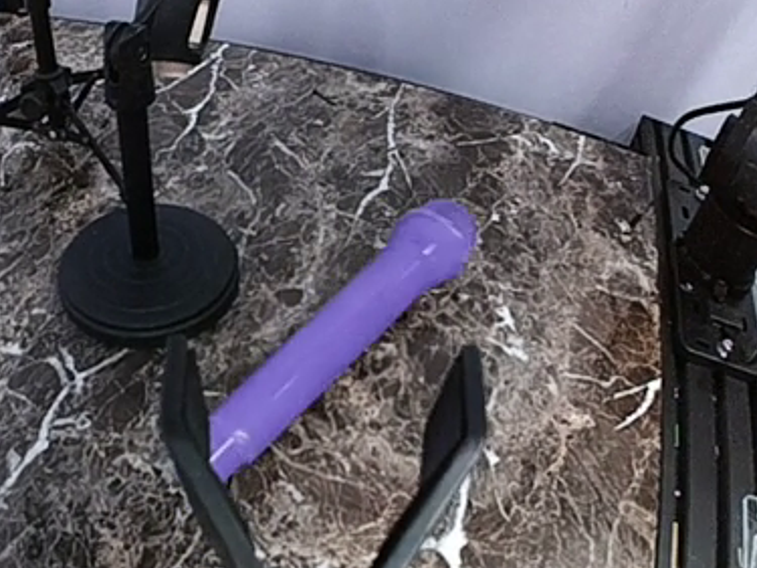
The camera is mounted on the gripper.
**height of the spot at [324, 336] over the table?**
Roughly 3.3 centimetres.

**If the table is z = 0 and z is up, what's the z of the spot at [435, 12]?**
Roughly 4.2 centimetres.

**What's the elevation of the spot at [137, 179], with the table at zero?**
Roughly 8.0 centimetres.

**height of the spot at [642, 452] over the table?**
Roughly 0.0 centimetres.

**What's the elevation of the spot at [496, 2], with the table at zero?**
Roughly 6.9 centimetres.

